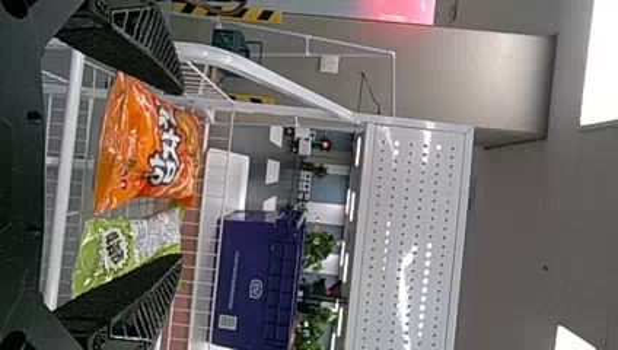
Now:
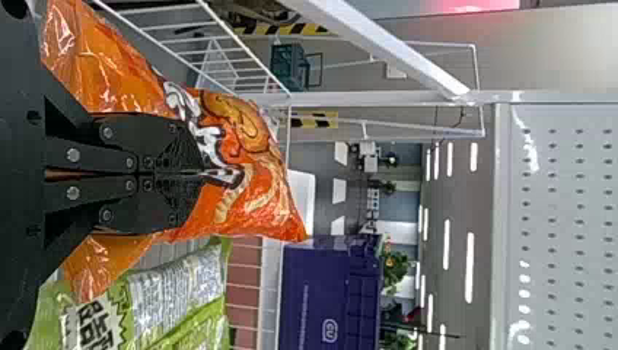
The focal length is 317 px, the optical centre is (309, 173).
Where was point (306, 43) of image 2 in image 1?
[248, 31]
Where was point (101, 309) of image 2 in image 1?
[117, 237]
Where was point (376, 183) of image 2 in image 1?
[309, 165]
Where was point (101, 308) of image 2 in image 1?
[117, 236]
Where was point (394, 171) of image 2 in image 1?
[327, 155]
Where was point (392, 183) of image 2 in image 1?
[324, 166]
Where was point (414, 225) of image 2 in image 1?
[342, 207]
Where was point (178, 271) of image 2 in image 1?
[156, 221]
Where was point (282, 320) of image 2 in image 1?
[214, 281]
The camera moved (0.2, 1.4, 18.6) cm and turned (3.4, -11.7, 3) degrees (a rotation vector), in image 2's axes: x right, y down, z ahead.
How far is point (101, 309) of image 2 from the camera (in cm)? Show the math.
In image 1: (117, 237)
Lens distortion: small
Without the rotation = (117, 237) rotated by (-3.4, 11.7, -3) degrees = (198, 258)
Parallax in x = 198 − 101 = 97 px
Pixels from centre = 198 − 309 = -111 px
Depth = (focal length × move right − pixels from centre × move ahead) ÷ parallax = (317 × 0.2 − (-111) × 18.6) ÷ 97 = (63.4 − (-2064.6)) ÷ 97 = 2128 ÷ 97 = 21.9 cm
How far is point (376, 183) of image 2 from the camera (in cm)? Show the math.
In image 1: (309, 165)
Lens distortion: small
Without the rotation = (309, 165) rotated by (-3.4, 11.7, -3) degrees = (375, 182)
Parallax in x = 375 − 376 = -1 px, too small to triangulate
Depth by eye ≈ 804.0 cm
